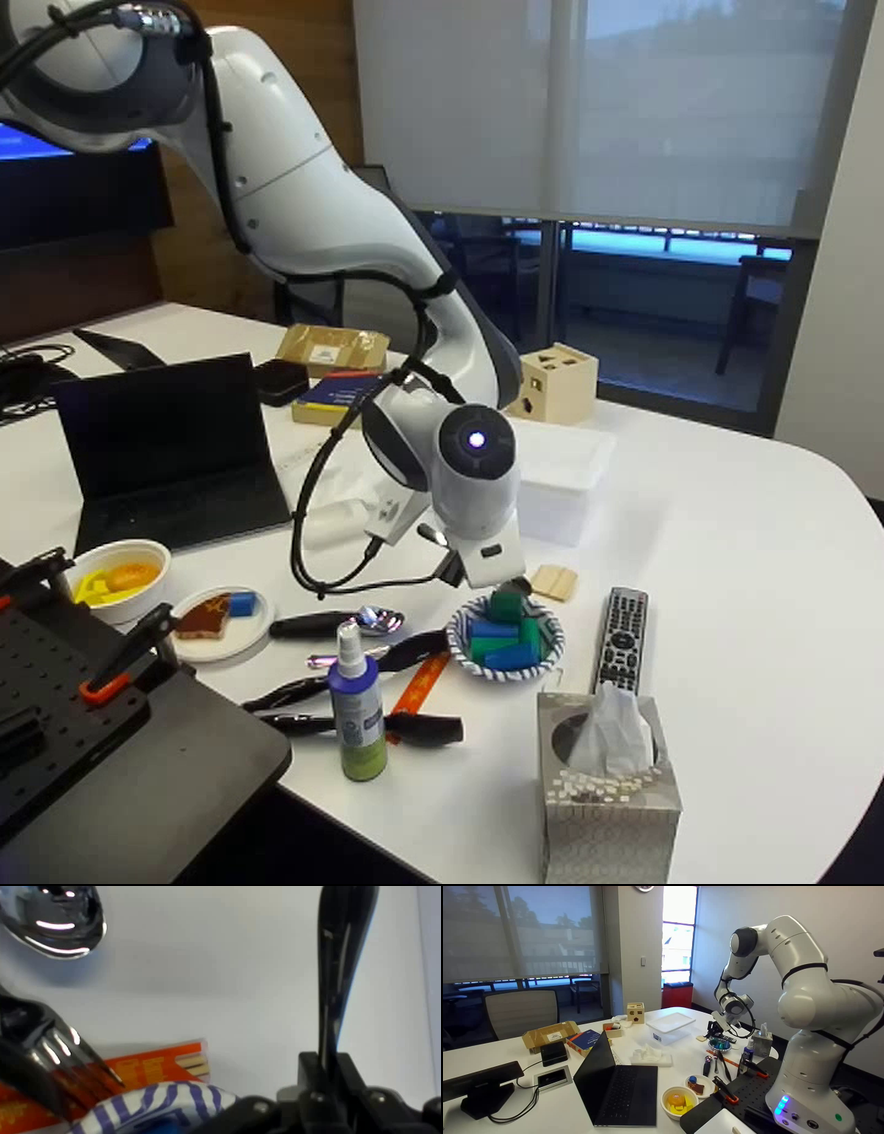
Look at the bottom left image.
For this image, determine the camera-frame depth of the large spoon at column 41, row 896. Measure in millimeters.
The camera is 185 mm from the large spoon at column 41, row 896.
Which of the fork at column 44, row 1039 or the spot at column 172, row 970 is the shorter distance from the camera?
The fork at column 44, row 1039 sits closer.
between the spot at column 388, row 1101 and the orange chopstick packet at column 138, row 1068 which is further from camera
I'd go with the orange chopstick packet at column 138, row 1068.
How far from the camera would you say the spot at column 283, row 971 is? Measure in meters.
0.272 m.
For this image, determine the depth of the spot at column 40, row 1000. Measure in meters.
0.206 m.
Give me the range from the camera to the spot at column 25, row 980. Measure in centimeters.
The depth is 20.4 cm.
